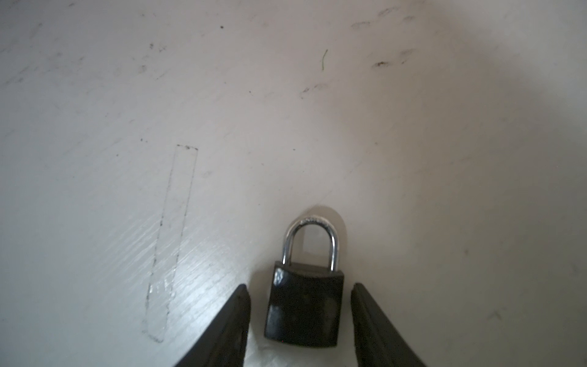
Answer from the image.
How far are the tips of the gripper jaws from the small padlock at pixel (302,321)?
1.0 centimetres
